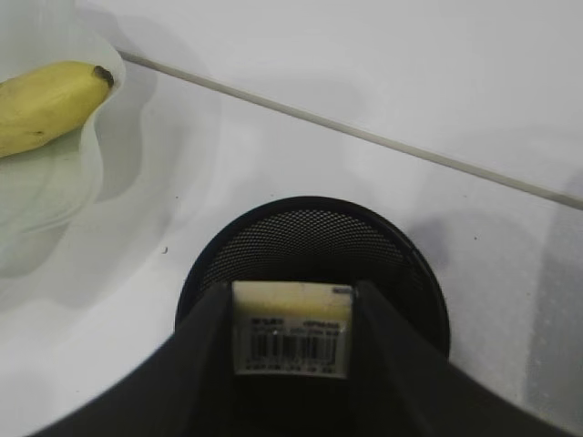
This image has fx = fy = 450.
> How far back from the lens is the surface at (x=507, y=358)?
[a] 8.8 in
[b] 6.2 in
[a] 8.8 in
> Could you estimate how far the surface at (x=519, y=147) is from the camera?
[a] 6.4 in
[b] 10.5 in
[b] 10.5 in
> Please tell me the depth of the surface at (x=329, y=16) as seen from the camera.
[a] 24.5 in
[b] 12.5 in
[c] 34.3 in
[d] 17.5 in
[b] 12.5 in
> Depth estimate for the surface at (x=70, y=126), please.
[a] 4.4 in
[b] 6.6 in
[c] 9.9 in
[d] 2.9 in
[c] 9.9 in
> How far is the surface at (x=471, y=210) from me, looking through this camera?
[a] 21.5 in
[b] 4.7 in
[c] 10.0 in
[d] 2.2 in
[c] 10.0 in
> Say the depth of the surface at (x=417, y=238).
[a] 4.7 in
[b] 9.8 in
[c] 2.3 in
[b] 9.8 in
> What's the camera's distance to the surface at (x=176, y=351)?
[a] 4.6 in
[b] 6.6 in
[c] 9.4 in
[d] 3.3 in
[d] 3.3 in
